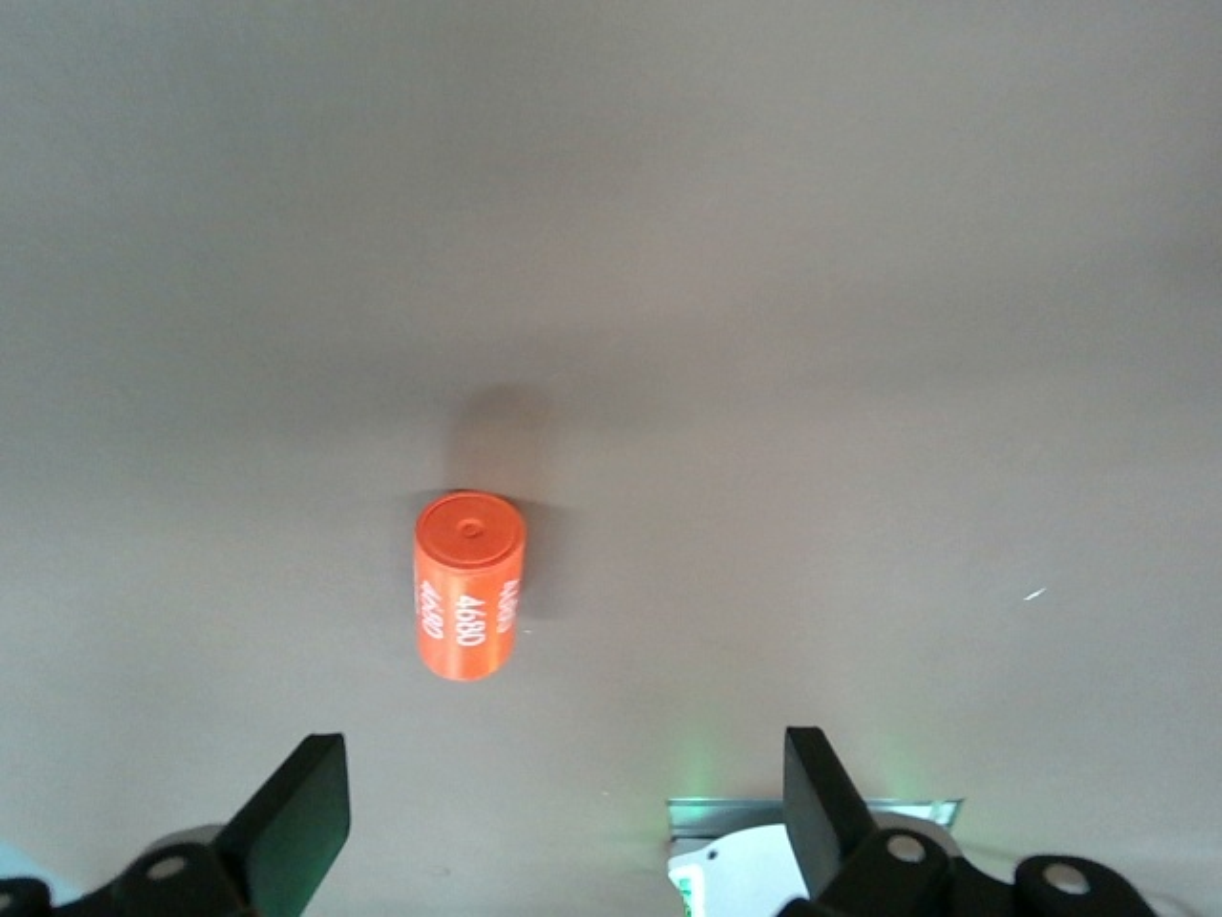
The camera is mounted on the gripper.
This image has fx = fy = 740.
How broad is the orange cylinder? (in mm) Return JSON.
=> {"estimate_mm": 44}
